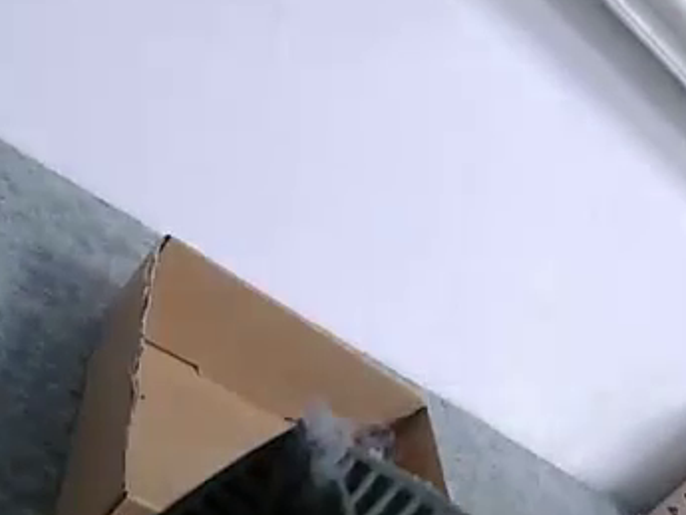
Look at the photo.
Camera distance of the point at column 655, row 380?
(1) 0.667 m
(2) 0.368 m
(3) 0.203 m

1

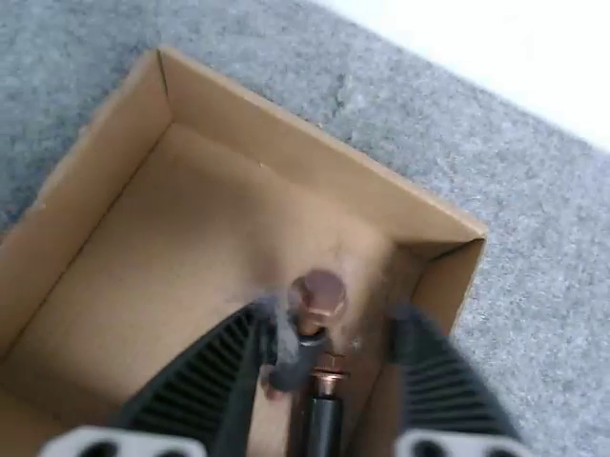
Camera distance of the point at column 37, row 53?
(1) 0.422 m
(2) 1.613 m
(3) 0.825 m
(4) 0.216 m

4

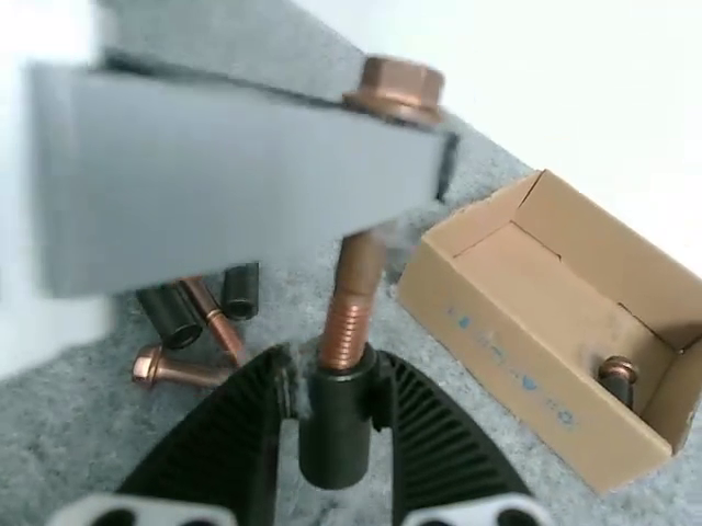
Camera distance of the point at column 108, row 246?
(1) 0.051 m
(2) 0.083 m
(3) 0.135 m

1

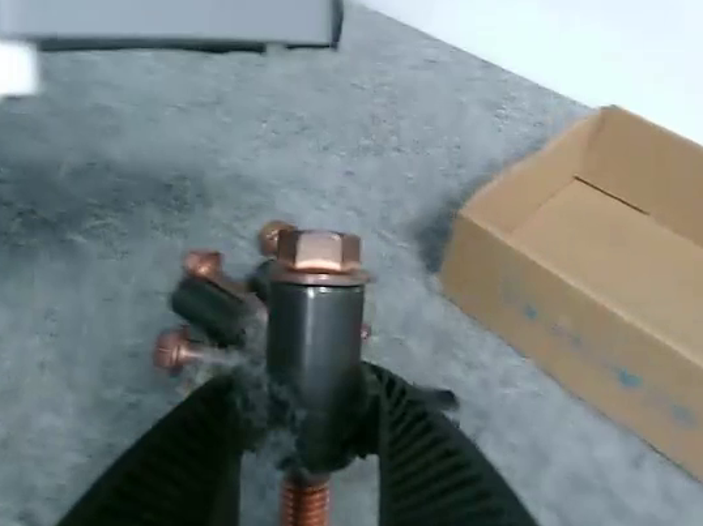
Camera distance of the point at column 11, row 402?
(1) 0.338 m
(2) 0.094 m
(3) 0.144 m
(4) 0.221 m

4

